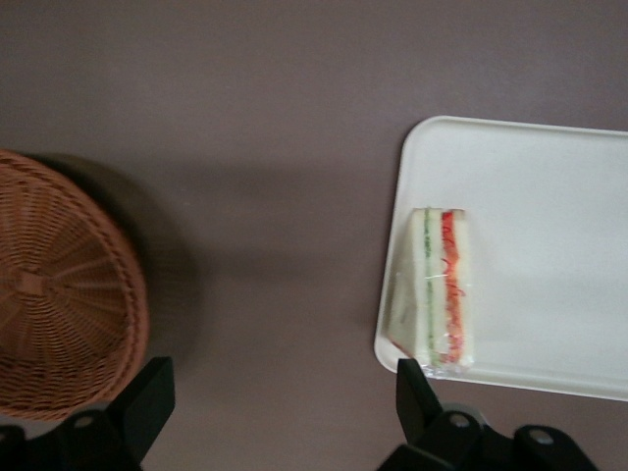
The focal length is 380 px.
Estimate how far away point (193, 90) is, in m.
0.35
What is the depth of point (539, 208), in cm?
35.7
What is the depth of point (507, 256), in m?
0.37
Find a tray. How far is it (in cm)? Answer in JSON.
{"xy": [549, 196], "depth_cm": 35.3}
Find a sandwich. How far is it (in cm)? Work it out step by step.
Location: (441, 295)
Endpoints: (423, 209), (430, 376)
Apparent span = √((430 − 423)² + (376 − 209)²) = 167 px
Actual span ≈ 15.2 cm
Distance = focal length × actual span ÷ apparent span = 380 × 15.2 ÷ 167 = 34.6 cm
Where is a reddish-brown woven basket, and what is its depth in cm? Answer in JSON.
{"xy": [59, 295], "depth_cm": 40.7}
